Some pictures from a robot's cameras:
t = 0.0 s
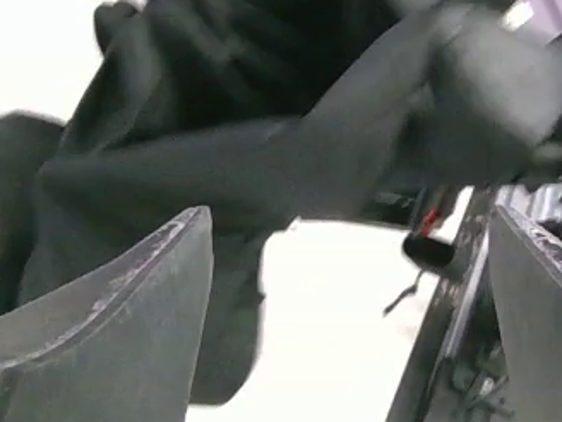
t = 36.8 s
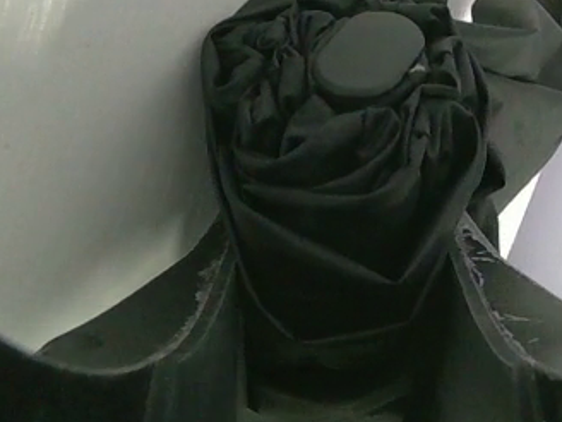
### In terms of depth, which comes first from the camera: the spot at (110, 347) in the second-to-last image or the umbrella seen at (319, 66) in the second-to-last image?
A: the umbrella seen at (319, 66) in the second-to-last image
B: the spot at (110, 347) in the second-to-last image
B

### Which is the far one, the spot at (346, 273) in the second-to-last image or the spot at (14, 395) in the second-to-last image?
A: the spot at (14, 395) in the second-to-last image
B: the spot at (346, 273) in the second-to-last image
B

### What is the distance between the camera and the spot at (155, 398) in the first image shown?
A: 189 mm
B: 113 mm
B

